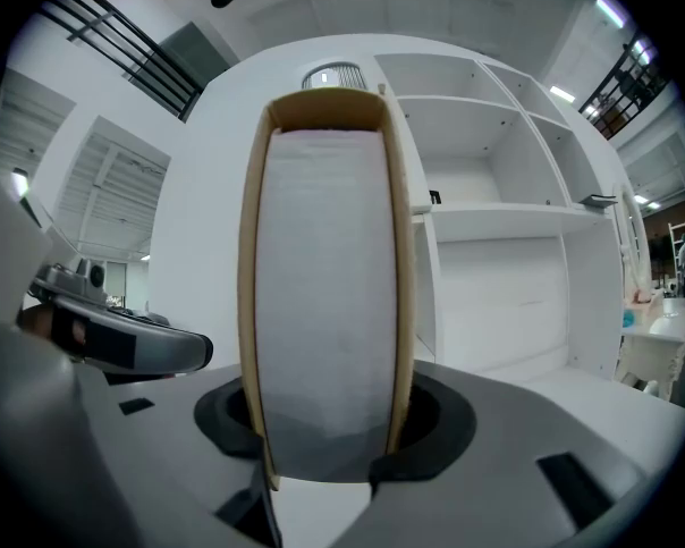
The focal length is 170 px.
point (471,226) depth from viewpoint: 33.6 centimeters
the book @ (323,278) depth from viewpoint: 5.5 centimeters
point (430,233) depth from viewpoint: 27.0 centimeters
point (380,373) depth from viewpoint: 5.7 centimeters
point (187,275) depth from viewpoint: 69.7 centimeters
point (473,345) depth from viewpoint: 45.2 centimeters
